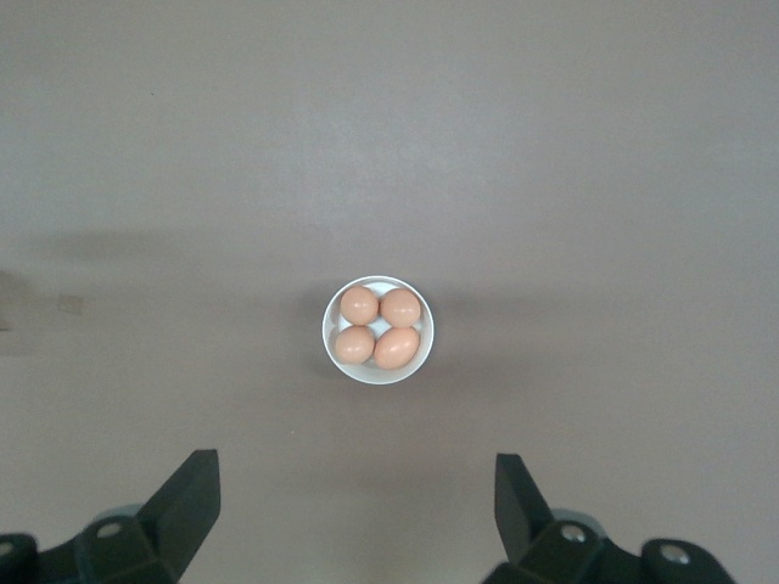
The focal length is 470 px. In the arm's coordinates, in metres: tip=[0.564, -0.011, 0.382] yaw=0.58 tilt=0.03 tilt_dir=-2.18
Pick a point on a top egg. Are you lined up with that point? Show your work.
Top egg: pixel (402, 310)
Spot straight below the gripper: (386, 310)
Gap right in the image ≈ 0.016 m
Gap up in the image ≈ 0.000 m
Image right, in the arm's axes = (cos(yaw), sin(yaw)) = (cos(0.58), sin(0.58)) = (0.836, 0.548)
Image up, in the arm's axes = (-sin(yaw), cos(yaw)) = (-0.548, 0.836)
Move = gap right × image right + gap up × image up = 0.016 × (0.836, 0.548) + 0.000 × (-0.548, 0.836) = (0.013, 0.009) m
Goal = tip + move = (0.564, -0.011) + (0.013, 0.009) = (0.577, -0.002) m
Distance to move = √(0.013² + 0.009²) = 0.016 m
Lined up (within 0.02 m)? 0.016 < 0.02, so yes
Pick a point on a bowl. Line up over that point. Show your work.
Bowl: pixel (366, 371)
Spot straight below the gripper: (386, 310)
Gap right in the image ≈ -0.023 m
Gap up in the image ≈ -0.068 m
Image right, in the arm's axes = (cos(yaw), sin(yaw)) = (cos(0.58), sin(0.58)) = (0.836, 0.548)
Image up, in the arm's axes = (-sin(yaw), cos(yaw)) = (-0.548, 0.836)
Move = gap right × image right + gap up × image up = -0.023 × (0.836, 0.548) + (-0.068) × (-0.548, 0.836) = (0.018, -0.069) m
Goal = tip + move = (0.564, -0.011) + (0.018, -0.069) = (0.582, -0.080) m
Distance to move = √(0.018² + (-0.069)²) = 0.071 m
Already lined up (within 0.02 m)? 0.071 ≥ 0.02, so no
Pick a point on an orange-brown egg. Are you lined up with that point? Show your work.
Orange-brown egg: pixel (356, 341)
Spot straight below the gripper: (386, 310)
Gap right in the image ≈ -0.033 m
Gap up in the image ≈ -0.032 m
Image right, in the arm's axes = (cos(yaw), sin(yaw)) = (cos(0.58), sin(0.58)) = (0.836, 0.548)
Image up, in the arm's axes = (-sin(yaw), cos(yaw)) = (-0.548, 0.836)
Move = gap right × image right + gap up × image up = -0.033 × (0.836, 0.548) + (-0.032) × (-0.548, 0.836) = (-0.010, -0.045) m
Goal = tip + move = (0.564, -0.011) + (-0.010, -0.045) = (0.554, -0.056) m
Distance to move = √((-0.010)² + (-0.045)²) = 0.046 m
Lined up (within 0.02 m)? 0.046 ≥ 0.02, so no
